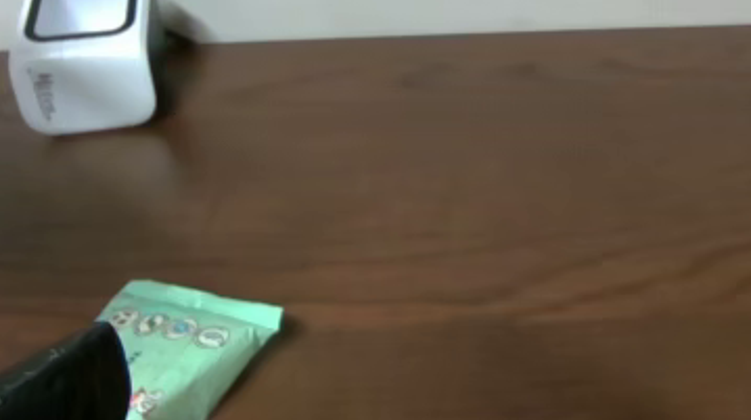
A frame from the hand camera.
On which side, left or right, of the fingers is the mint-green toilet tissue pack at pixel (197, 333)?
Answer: left
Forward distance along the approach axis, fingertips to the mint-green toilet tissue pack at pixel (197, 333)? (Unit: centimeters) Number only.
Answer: 14.5
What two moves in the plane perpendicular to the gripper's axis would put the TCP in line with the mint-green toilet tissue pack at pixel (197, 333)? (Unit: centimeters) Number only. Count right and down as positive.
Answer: [-10.9, 11.9]
